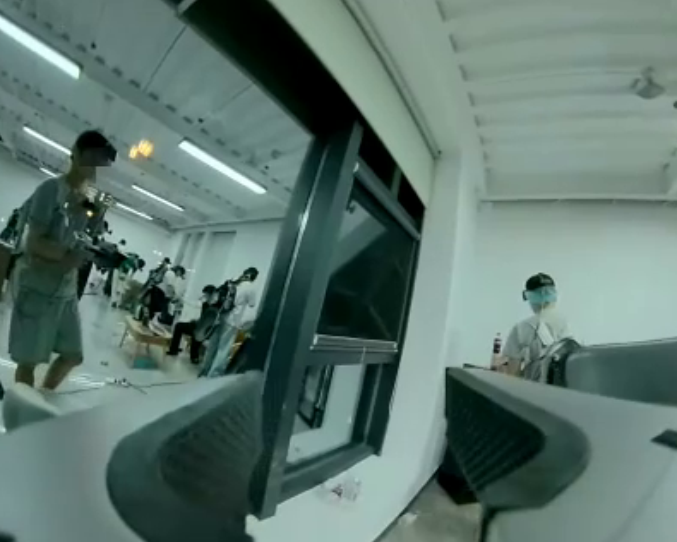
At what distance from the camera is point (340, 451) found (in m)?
1.370

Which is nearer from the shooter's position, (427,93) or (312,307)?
(312,307)

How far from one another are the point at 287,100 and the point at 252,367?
1.158 metres

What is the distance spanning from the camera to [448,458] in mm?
1758

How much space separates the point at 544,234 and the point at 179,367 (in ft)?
15.285

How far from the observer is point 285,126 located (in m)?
2.331

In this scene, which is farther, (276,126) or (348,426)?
(276,126)

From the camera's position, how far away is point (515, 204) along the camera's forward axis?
2.294m

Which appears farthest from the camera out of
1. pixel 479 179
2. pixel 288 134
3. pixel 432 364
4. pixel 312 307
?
pixel 288 134

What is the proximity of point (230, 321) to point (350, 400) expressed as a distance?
94.04 inches

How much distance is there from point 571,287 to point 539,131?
1.415m

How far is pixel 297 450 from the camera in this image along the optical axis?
130.5 centimetres

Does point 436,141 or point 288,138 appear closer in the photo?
point 436,141

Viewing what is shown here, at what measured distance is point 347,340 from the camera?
1152 millimetres

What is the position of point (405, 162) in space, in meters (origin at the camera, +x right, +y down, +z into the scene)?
(0.378, -0.618, 1.355)

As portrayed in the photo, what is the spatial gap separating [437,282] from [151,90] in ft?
10.712

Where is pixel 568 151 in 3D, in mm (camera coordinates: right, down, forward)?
(1964, -990, 1594)

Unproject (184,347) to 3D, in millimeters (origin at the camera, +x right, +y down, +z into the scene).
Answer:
(-2443, 1237, 3754)

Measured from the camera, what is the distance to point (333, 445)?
1.447 metres

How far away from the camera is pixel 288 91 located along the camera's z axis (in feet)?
3.365

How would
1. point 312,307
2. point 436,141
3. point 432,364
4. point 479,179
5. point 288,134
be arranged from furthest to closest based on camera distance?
point 288,134
point 479,179
point 436,141
point 432,364
point 312,307

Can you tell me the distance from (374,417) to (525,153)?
96.87 inches

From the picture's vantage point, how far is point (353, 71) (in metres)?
0.912
